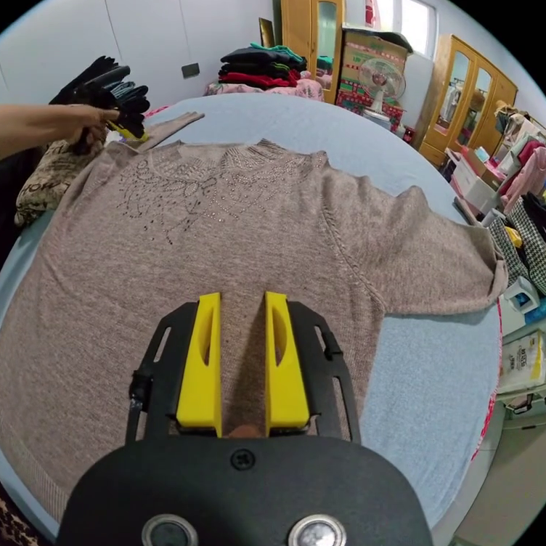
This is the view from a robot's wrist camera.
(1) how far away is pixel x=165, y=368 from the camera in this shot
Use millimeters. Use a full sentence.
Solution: The range from the camera to pixel x=165, y=368 is 65 mm.
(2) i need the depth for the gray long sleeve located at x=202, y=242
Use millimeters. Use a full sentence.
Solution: The camera is separated from the gray long sleeve located at x=202, y=242 by 182 mm.
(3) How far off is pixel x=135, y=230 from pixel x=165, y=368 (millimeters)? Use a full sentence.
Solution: A straight line from pixel x=165, y=368 to pixel x=135, y=230 would be 190 mm long.
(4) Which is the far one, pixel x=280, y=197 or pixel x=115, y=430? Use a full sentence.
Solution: Of pixel x=280, y=197 and pixel x=115, y=430, the camera is farther from pixel x=280, y=197.
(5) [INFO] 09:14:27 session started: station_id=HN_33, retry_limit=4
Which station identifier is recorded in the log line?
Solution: HN_33
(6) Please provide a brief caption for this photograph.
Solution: Sweater spread out before an open gripper
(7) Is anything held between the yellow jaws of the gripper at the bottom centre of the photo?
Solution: No, the jaws are open and nothing appears to be held between them.
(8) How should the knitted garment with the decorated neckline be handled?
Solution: It should be grasped gently by its plain fabric, so that the knit is not snagged and the decoration is not pulled.
